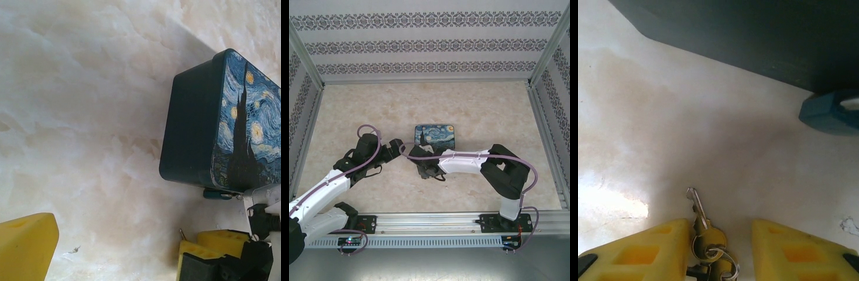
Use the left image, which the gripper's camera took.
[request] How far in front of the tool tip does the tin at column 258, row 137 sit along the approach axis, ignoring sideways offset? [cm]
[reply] roughly 14.1 centimetres
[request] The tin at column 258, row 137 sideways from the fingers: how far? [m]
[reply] right by 0.088 metres
